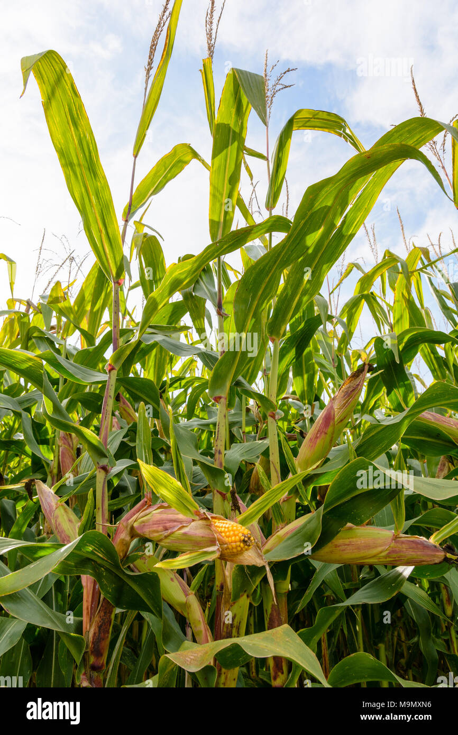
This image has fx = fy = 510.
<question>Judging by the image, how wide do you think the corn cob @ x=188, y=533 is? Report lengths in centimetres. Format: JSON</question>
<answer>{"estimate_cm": 6.4}</answer>
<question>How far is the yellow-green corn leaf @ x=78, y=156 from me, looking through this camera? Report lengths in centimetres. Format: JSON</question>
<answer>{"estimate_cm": 106.0}</answer>
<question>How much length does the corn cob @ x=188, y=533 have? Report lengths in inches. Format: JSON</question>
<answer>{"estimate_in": 8.9}</answer>
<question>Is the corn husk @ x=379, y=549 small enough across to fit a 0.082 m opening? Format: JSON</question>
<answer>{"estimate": true}</answer>
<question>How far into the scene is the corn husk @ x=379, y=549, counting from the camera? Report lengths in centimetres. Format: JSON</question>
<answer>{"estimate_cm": 88.9}</answer>
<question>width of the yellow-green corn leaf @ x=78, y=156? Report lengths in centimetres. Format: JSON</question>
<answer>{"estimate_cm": 7.8}</answer>
